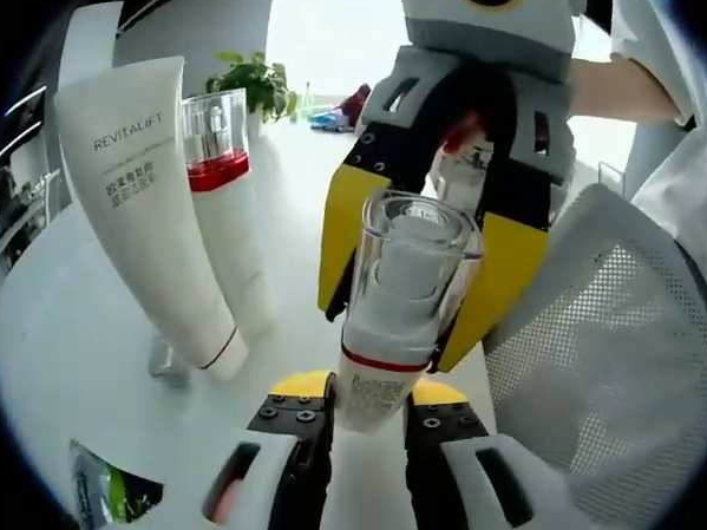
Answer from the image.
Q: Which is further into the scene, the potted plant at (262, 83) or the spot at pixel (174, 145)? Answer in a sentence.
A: Looking at the potted plant at (262, 83) and the spot at pixel (174, 145), the one further back is the potted plant at (262, 83).
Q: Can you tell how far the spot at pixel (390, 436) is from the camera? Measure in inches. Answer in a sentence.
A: In this image, the depth of the spot at pixel (390, 436) is roughly 5.0 inches.
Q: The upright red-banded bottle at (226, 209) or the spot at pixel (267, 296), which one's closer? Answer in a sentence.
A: Of the spot at pixel (267, 296) and the upright red-banded bottle at (226, 209), the camera is closer to the upright red-banded bottle at (226, 209).
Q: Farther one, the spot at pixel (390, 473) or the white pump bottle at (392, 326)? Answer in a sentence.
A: Comparing the spot at pixel (390, 473) with the white pump bottle at (392, 326), the object at greater depth is the spot at pixel (390, 473).
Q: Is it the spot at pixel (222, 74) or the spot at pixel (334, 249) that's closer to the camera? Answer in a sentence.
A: Of the spot at pixel (222, 74) and the spot at pixel (334, 249), the shallower in depth is the spot at pixel (334, 249).
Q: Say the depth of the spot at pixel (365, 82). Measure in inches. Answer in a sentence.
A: The depth of the spot at pixel (365, 82) is 69.3 inches.
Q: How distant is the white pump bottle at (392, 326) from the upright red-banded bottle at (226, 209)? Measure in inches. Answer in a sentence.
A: The segment joining the upright red-banded bottle at (226, 209) and the white pump bottle at (392, 326) has a length of 4.0 inches.
